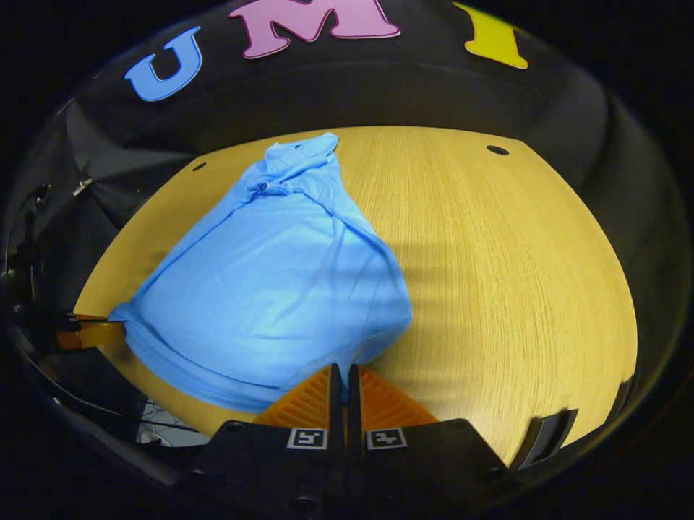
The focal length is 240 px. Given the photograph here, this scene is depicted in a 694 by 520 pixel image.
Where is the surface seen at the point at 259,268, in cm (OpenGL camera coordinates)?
(-10.5, -1.1, -26.4)

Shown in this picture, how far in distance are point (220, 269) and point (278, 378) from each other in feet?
0.587

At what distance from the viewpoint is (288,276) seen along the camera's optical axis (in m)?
0.250

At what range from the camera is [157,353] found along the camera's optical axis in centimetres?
18.1

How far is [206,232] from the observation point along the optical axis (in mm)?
328

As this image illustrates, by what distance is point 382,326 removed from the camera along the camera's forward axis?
7.87 inches

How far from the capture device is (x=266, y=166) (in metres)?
0.424

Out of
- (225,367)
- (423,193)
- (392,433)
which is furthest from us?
(423,193)

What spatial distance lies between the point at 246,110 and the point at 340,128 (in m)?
0.295

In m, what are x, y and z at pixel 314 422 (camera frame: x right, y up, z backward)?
(-0.014, -0.079, -0.076)

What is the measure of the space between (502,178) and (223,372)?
53.6 centimetres

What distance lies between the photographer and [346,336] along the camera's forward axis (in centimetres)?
19.9

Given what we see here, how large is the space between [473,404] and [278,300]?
222 millimetres

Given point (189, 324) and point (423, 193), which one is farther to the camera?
point (423, 193)

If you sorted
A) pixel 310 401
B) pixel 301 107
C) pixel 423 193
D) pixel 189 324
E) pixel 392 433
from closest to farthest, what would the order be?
pixel 392 433 → pixel 310 401 → pixel 189 324 → pixel 423 193 → pixel 301 107

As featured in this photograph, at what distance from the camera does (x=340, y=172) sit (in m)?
0.400

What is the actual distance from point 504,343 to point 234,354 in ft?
0.856

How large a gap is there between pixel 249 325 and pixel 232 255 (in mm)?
123

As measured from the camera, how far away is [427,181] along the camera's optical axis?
347 mm

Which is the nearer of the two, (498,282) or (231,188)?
(498,282)

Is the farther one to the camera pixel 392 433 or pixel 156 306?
pixel 156 306

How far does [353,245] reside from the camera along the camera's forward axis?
0.877 ft

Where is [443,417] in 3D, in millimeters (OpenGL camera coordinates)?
(80, -144, -134)
